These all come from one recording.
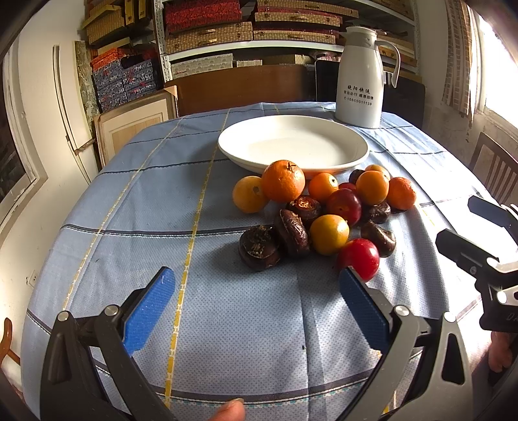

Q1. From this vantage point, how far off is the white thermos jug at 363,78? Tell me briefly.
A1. Somewhere near 368 mm.

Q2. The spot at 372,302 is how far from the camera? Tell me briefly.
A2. The camera is 71 mm from the spot at 372,302.

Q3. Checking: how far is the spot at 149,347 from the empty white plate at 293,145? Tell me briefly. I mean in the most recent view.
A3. Best guess: 355 mm.

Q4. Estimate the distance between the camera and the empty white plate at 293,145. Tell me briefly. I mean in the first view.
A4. It's roughly 340 mm from the lens.

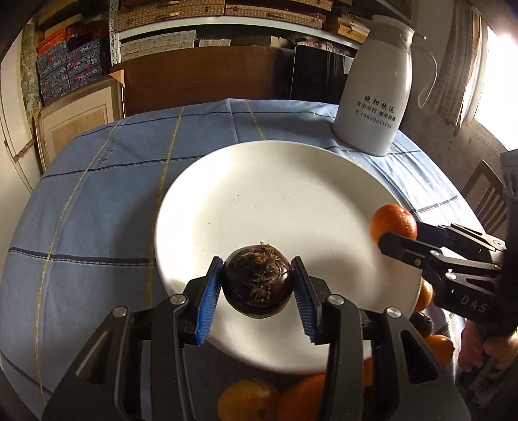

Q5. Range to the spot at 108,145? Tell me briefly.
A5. It's 289 mm away.

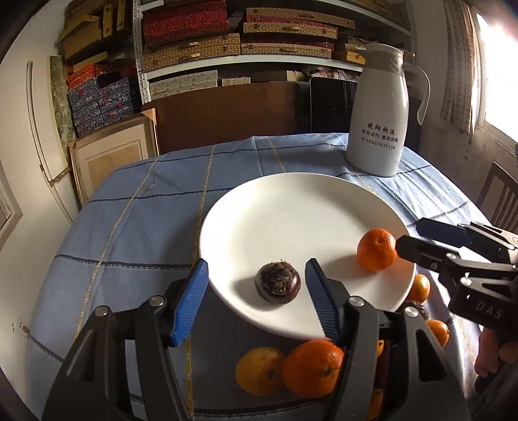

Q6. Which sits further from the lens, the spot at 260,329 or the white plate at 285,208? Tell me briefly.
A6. It's the white plate at 285,208.

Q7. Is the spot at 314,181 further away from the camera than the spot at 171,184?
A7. No

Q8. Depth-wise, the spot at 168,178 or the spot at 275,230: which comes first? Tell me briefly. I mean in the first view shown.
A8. Closer: the spot at 275,230

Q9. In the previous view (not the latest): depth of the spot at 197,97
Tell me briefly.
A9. About 859 mm from the camera.

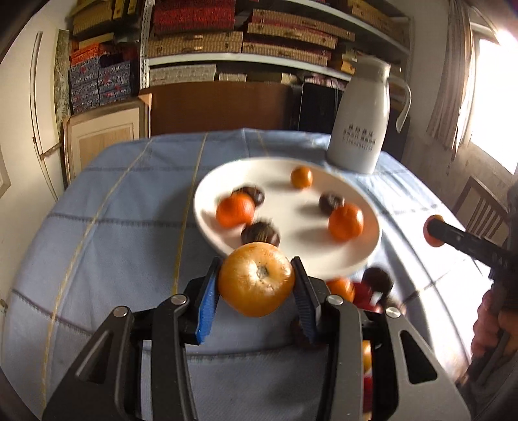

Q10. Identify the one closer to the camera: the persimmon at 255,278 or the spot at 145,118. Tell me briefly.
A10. The persimmon at 255,278 is nearer.

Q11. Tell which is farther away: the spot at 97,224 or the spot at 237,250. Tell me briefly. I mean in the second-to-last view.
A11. My answer is the spot at 97,224.

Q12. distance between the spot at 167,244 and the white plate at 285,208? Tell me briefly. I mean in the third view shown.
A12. They're about 175 mm apart.

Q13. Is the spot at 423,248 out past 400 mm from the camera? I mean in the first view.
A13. No

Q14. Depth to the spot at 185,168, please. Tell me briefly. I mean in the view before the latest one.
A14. Roughly 428 mm.

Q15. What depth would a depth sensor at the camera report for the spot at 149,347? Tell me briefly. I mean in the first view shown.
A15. That's 118 mm.

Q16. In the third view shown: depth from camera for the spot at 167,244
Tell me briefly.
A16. Maybe 253 mm.

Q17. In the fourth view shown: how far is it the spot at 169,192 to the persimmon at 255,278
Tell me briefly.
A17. It's about 262 mm.

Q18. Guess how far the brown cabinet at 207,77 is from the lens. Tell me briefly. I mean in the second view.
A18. The brown cabinet at 207,77 sits about 804 mm away.

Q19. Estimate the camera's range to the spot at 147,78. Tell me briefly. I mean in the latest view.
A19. Approximately 823 mm.

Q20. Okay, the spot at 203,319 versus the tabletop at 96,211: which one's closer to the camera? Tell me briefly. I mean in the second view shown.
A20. The spot at 203,319, I think.

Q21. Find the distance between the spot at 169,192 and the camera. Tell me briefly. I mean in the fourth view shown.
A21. 306 mm, roughly.

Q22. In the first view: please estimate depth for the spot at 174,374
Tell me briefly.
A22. It's roughly 103 mm from the lens.

